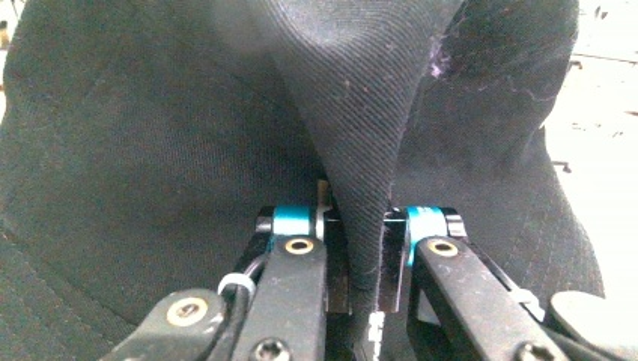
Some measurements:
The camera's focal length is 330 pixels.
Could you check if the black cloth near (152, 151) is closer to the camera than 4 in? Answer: Nope
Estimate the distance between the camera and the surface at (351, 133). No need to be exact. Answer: About 3 in
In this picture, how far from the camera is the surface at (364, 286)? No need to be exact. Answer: About 4 in
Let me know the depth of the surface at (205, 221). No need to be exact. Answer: About 5 in
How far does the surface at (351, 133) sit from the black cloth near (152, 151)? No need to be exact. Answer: About 3 in
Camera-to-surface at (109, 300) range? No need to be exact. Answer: About 5 in
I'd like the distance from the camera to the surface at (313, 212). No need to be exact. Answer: About 4 in
